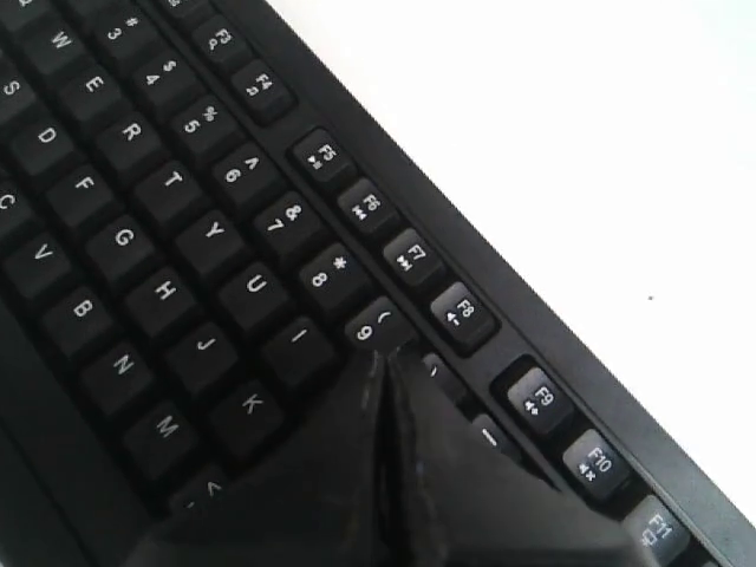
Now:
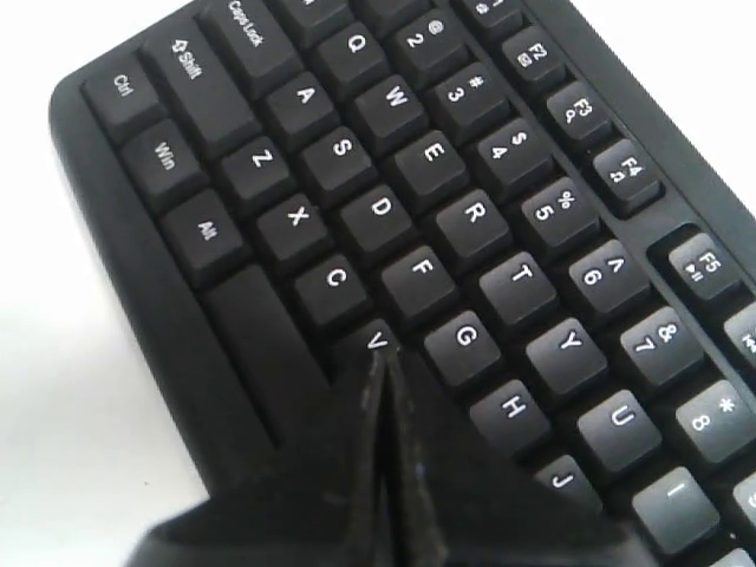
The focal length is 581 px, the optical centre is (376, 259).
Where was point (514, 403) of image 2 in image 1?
[166, 287]
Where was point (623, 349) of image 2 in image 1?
[257, 230]
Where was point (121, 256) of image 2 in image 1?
out of view
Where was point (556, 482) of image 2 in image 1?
[201, 346]
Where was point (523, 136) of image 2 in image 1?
[174, 64]
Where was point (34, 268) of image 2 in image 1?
out of view
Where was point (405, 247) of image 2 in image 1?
[72, 169]
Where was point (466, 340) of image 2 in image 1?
[124, 241]
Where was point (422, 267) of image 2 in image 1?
[84, 183]
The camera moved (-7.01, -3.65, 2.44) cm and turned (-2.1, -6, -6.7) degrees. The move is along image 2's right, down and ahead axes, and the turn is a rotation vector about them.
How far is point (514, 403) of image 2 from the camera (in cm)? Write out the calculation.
Match in image 1: (166, 287)
Lens distortion: small
Corrected for the turn = (166, 287) rotated by (2.1, 6, 6.7) degrees = (232, 245)
Parallax in x = 232 - 514 = -282 px
Pixels from centre = 232 - 376 = -144 px
Depth = (focal length * move right - pixels from centre * move ahead) / parallax = (581 * (-7.01) - (-144) * 2.44) / (-282) = (-4072.81 - (-351.36)) / (-282) = -3721.45 / (-282) = 13.2 cm
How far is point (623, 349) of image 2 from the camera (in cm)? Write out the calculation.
Match in image 1: (257, 230)
Lens distortion: small
Corrected for the turn = (257, 230) rotated by (2.1, 6, 6.7) degrees = (324, 199)
Parallax in x = 324 - 623 = -299 px
Pixels from centre = 324 - 376 = -52 px
Depth = (focal length * move right - pixels from centre * move ahead) / parallax = (581 * (-7.01) - (-52) * 2.44) / (-299) = (-4072.81 - (-126.88)) / (-299) = -3945.93 / (-299) = 13.2 cm
